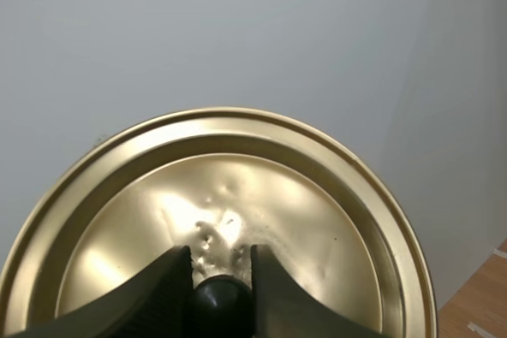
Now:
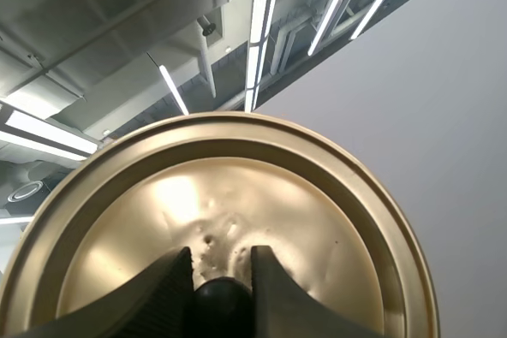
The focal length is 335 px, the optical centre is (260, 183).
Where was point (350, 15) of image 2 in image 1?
out of view
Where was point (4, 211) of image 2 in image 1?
out of view
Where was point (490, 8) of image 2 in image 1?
out of view
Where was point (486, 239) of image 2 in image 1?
[360, 125]
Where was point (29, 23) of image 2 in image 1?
out of view
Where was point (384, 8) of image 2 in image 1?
out of view
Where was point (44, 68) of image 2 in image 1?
out of view
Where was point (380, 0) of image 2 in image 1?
out of view
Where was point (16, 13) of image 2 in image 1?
out of view
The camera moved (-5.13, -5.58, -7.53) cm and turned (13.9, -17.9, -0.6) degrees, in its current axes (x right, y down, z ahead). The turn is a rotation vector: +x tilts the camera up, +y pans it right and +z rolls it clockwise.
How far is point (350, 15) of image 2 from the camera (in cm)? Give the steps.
In image 1: out of view, so can't triangulate
Estimated depth ≈ 460.9 cm
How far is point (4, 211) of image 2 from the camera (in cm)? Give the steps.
In image 1: out of view, so can't triangulate
Estimated depth ≈ 343.2 cm
